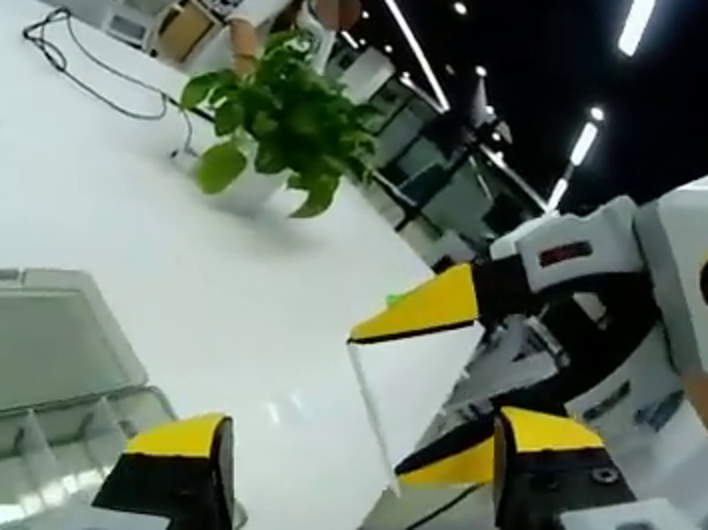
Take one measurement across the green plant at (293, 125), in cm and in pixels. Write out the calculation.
Actual size ≈ 27.3 cm
Endpoints: (196, 177), (346, 98)
Size in pixels = sqrt((346 - 196)^2 + (177 - 98)^2) = 170 px
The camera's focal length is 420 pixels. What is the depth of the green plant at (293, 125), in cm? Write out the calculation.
Distance from the camera = focal length * actual size / size in pixels = 420 * 27.3 / 170 = 67.4 cm
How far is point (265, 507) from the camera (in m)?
0.288
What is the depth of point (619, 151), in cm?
409.2
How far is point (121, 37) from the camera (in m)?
2.223
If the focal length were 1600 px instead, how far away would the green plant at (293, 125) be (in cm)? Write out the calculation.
Distance from the camera = focal length * actual size / size in pixels = 1600 * 27.3 / 170 = 256.9 cm
